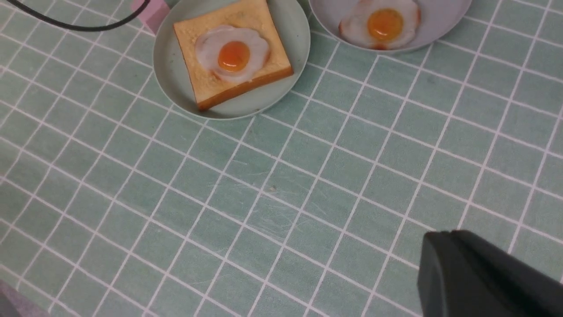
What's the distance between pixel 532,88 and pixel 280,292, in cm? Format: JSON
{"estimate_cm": 33.7}
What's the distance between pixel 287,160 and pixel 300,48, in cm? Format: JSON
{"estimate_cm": 13.7}
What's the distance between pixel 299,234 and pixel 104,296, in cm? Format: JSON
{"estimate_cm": 21.8}
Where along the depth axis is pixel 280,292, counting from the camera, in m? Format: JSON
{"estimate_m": 0.399}
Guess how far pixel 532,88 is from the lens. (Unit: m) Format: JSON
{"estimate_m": 0.421}
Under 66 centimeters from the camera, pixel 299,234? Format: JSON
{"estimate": true}
